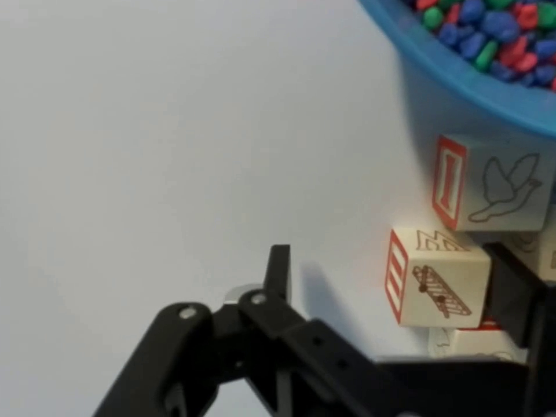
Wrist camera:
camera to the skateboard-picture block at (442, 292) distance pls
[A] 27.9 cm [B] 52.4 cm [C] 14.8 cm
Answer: C
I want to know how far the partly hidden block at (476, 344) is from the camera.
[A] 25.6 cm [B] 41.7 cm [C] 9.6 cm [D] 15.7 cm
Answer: D
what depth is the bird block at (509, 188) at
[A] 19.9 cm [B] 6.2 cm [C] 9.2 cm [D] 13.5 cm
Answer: D
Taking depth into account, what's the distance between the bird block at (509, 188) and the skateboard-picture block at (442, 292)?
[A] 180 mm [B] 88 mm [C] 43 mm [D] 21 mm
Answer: C
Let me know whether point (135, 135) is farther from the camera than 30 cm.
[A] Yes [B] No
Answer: B
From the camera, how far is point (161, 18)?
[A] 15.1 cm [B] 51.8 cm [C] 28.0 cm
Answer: A
